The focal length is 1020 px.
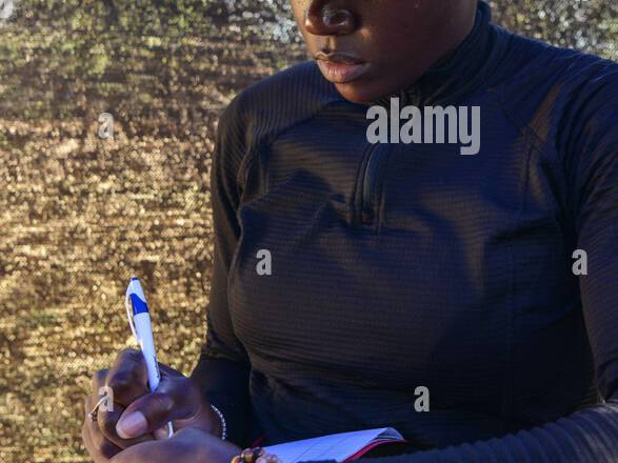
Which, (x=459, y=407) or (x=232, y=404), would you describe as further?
(x=232, y=404)

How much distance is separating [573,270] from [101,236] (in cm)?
277

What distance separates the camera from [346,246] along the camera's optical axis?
137 cm

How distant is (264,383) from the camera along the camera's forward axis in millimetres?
1522

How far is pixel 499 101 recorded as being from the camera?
1344 millimetres

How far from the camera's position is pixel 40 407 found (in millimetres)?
3802

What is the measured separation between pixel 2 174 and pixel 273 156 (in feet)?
7.86

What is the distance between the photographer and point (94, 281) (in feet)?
12.5

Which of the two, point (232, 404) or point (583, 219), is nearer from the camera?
point (583, 219)

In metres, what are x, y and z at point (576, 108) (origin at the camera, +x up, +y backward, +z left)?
(0.15, -1.25, -0.34)

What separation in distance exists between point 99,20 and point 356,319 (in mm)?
2770

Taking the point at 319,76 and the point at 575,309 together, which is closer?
the point at 575,309

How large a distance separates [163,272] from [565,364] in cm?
268

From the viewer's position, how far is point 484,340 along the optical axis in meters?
1.25

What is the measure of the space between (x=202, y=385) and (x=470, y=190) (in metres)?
0.57

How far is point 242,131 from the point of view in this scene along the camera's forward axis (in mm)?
1682

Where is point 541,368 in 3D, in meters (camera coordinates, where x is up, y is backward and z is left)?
(-0.18, -1.28, -0.30)

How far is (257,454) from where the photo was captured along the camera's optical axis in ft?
3.49

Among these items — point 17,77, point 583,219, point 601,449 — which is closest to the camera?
point 601,449

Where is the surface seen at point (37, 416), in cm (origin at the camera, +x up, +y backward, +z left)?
(-65, -380, 96)

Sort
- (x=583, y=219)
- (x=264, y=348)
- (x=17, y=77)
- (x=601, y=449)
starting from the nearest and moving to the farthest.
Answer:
(x=601, y=449), (x=583, y=219), (x=264, y=348), (x=17, y=77)

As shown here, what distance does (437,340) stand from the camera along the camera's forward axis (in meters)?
1.26

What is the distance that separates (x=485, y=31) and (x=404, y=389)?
1.70 ft
